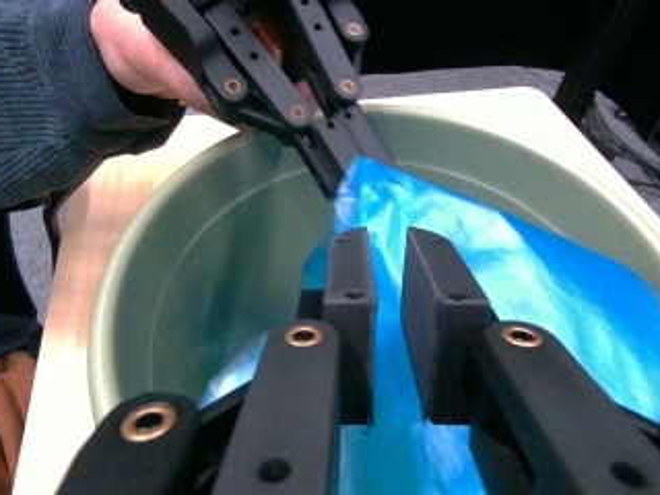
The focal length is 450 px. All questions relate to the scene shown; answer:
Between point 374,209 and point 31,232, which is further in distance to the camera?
point 31,232

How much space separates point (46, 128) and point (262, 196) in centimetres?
12.9

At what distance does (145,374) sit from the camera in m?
0.16

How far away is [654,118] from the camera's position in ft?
4.70

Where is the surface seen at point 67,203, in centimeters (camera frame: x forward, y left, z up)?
(45.0, 26.1, 4.4)

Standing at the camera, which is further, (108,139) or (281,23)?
(108,139)

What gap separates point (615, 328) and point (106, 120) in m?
0.25

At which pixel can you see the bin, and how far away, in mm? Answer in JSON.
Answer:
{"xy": [217, 256], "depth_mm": 222}

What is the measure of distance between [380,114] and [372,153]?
7.7cm

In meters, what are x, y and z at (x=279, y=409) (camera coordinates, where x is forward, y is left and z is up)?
(0.054, 0.006, -0.019)

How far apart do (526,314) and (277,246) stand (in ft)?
0.54

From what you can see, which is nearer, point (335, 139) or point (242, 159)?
point (335, 139)

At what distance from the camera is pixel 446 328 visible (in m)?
0.07

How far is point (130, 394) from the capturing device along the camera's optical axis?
142mm

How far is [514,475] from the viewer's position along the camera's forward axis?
0.06 m

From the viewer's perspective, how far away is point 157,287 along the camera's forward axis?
18.0cm

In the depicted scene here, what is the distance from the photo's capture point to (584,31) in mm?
1295

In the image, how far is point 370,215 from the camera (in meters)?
0.13
